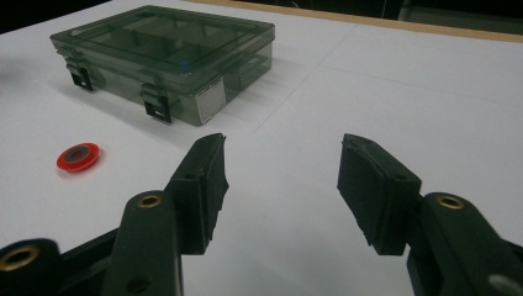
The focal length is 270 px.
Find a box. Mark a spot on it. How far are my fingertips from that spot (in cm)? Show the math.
Where the fingertips would meet: pixel (282, 163), depth ≈ 11.2 cm
Box: pixel (189, 51), depth ≈ 25.1 cm
Forward = object depth − fingertip depth = 25.1 − 11.2 = 13.9 cm
Right of the fingertips ≈ -7.6 cm
Down from the fingertips ≈ -9.7 cm
Total distance = √(forward² + right² + down²) = √(13.9² + (-7.6)² + (-9.7)²) = 18.6 cm
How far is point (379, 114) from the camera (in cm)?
23.4
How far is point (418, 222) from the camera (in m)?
0.069
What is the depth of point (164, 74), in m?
0.202
